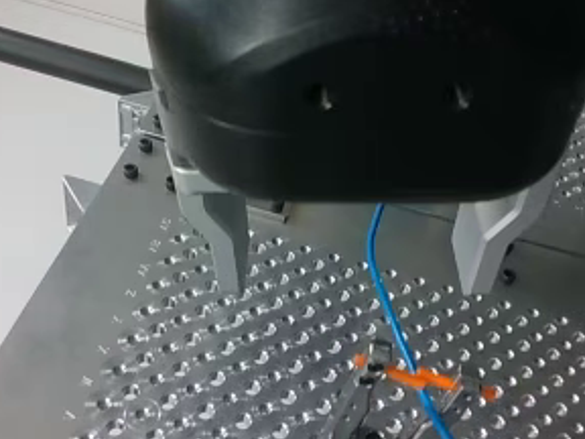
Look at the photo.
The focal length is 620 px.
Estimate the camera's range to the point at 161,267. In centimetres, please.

38.0

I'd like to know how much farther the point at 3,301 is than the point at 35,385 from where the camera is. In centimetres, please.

80.4

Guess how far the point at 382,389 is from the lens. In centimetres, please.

34.8

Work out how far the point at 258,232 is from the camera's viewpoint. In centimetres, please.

41.7

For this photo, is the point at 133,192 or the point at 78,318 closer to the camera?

point at 78,318

